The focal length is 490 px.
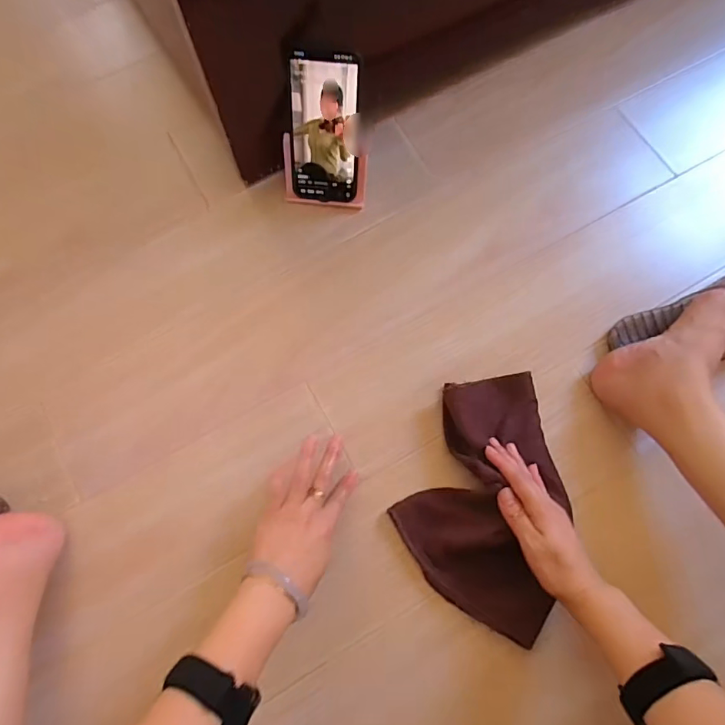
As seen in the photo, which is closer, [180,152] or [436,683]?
[436,683]

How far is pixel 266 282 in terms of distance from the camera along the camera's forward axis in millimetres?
578

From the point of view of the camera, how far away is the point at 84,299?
1.855 feet

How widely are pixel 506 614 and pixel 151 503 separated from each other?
1.222 feet

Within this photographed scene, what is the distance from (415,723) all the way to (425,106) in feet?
2.377

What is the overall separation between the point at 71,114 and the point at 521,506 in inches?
29.21

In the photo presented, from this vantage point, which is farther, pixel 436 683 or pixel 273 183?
pixel 273 183

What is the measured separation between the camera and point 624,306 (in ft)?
1.921

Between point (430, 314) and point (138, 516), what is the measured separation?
38.6 cm

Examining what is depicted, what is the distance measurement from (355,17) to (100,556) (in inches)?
25.54

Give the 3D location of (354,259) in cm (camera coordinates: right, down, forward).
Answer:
(-1.0, -12.4, 59.0)

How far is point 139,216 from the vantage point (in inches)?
23.92

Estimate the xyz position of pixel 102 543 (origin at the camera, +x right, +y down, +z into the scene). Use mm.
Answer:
(-264, 184, 493)

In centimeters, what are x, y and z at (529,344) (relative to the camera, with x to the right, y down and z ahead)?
(19.7, -2.1, 57.2)

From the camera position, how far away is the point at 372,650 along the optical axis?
0.490 metres

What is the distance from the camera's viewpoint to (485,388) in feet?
1.717

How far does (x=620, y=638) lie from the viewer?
376mm

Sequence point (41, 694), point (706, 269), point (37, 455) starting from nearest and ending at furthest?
point (41, 694) < point (37, 455) < point (706, 269)

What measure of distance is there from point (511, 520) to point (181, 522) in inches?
13.16

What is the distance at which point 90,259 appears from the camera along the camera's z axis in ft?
1.907

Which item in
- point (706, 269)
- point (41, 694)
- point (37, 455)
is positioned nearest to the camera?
point (41, 694)

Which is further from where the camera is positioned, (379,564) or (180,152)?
(180,152)

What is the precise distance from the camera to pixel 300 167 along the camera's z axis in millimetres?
577
